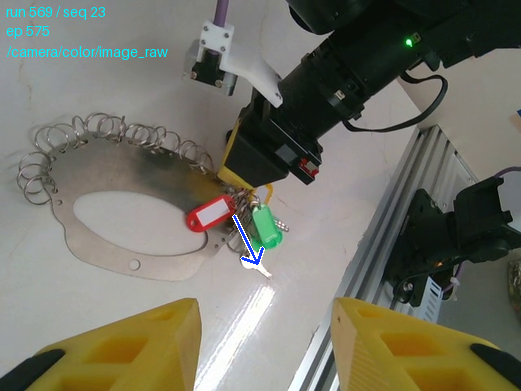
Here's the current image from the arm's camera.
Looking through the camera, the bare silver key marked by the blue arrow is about 32.5 centimeters away.
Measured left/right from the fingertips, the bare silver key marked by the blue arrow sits 0.7 centimeters to the left.
